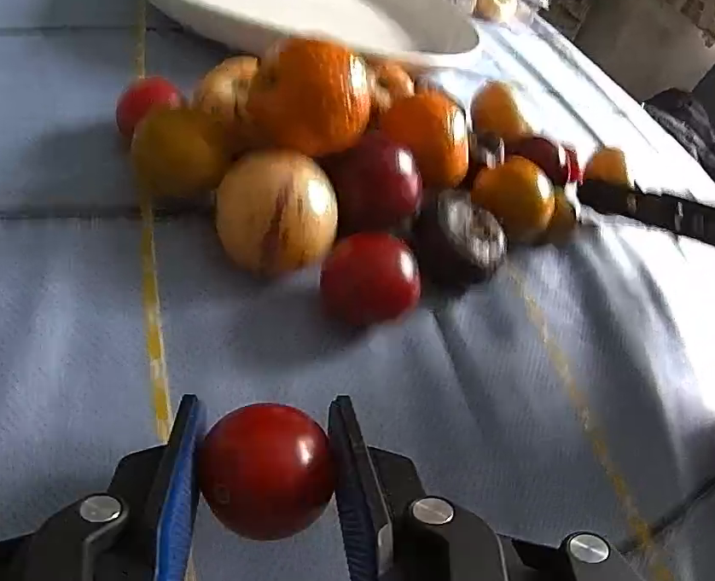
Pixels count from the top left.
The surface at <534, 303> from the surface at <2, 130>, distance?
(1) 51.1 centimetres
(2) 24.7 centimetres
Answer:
(2) 24.7 centimetres
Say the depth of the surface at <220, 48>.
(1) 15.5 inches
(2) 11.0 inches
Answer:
(2) 11.0 inches
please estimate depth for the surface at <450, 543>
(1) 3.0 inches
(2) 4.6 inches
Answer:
(1) 3.0 inches
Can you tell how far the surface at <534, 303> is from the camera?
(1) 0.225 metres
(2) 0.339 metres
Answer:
(1) 0.225 metres
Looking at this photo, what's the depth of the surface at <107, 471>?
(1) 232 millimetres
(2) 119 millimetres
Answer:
(2) 119 millimetres
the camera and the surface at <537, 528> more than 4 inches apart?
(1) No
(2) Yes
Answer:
(2) Yes
